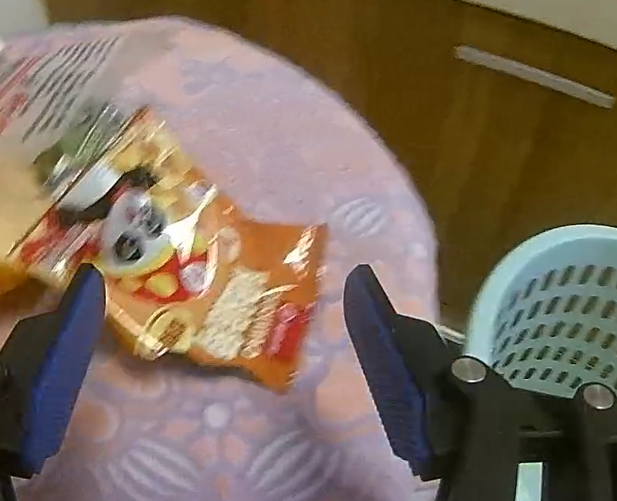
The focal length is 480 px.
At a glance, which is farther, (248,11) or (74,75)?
(248,11)

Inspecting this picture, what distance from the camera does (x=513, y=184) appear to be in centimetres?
41.9

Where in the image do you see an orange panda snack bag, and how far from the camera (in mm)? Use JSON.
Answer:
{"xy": [215, 277], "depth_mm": 179}

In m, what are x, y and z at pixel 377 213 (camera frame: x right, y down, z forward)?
(0.033, -0.017, 0.229)

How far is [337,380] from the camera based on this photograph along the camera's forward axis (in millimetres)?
167

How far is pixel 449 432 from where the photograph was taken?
7.5 centimetres

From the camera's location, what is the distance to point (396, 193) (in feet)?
0.798

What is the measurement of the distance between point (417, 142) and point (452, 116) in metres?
0.047

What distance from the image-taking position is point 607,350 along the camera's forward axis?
1.191 feet

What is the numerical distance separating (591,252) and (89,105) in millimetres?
345

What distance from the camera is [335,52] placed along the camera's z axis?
42.8 cm

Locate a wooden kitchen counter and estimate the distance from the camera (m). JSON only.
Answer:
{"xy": [500, 92], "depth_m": 0.372}

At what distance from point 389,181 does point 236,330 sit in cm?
12.2

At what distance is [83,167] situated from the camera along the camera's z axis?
0.521 ft

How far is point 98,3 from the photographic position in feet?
1.747

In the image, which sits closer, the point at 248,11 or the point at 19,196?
the point at 19,196

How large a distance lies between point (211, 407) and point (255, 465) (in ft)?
0.086

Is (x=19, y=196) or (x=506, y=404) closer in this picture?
(x=506, y=404)

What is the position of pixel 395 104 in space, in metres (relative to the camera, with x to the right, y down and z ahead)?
(0.085, -0.134, 0.432)
